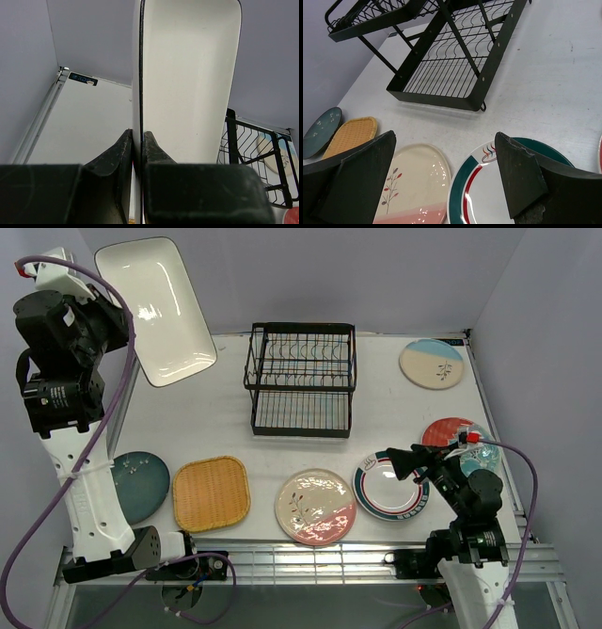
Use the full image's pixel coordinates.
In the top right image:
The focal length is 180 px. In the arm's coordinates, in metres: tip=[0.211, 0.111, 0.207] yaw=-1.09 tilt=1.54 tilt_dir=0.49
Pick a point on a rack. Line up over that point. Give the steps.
Rack: pixel (443, 70)
Spot straight below the gripper: (507, 192)
Offset right in the image ≈ -0.120 m
Offset up in the image ≈ 0.349 m
Image right, in the arm's axes = (cos(yaw), sin(yaw)) = (cos(-1.09), sin(-1.09)) = (0.462, -0.887)
Image up, in the arm's axes = (-sin(yaw), cos(yaw)) = (0.887, 0.462)
Move = offset right × image right + offset up × image up = -0.120 × (0.462, -0.887) + 0.349 × (0.887, 0.462) = (0.254, 0.268) m
New position = tip + move = (0.211, 0.111) + (0.254, 0.268) = (0.465, 0.379) m
Distance to move = √(0.254² + 0.268²) = 0.369 m
Lined up to begin with (within 0.02 m)? 0.369 ≥ 0.02, so no
